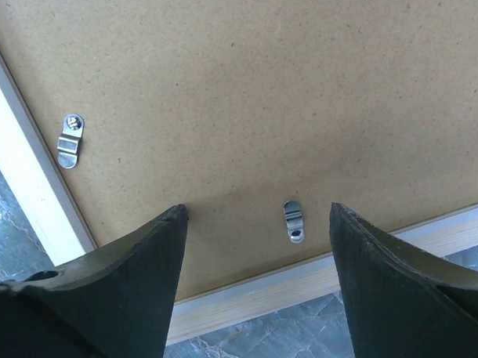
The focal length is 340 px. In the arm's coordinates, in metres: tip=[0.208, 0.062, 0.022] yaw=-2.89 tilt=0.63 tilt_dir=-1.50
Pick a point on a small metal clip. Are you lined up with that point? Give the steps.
Small metal clip: pixel (292, 220)
Where the gripper would land if it went straight down: (255, 204)
Error right in the image ≈ 0.016 m
Error up in the image ≈ -0.008 m
Image right, in the arm's axes = (cos(yaw), sin(yaw)) = (cos(-2.89), sin(-2.89)) = (-0.969, -0.249)
Image up, in the arm's axes = (-sin(yaw), cos(yaw)) = (0.249, -0.969)
Move = error right * image right + error up * image up = 0.016 * (-0.969, -0.249) + (-0.008) * (0.249, -0.969) = (-0.017, 0.004) m
Target = tip + move = (0.208, 0.062) + (-0.017, 0.004) = (0.191, 0.066) m
Length of the move = sqrt((-0.017)^2 + 0.004^2) = 0.017 m
Lined up (within 0.02 m)? 0.017 < 0.02, so yes
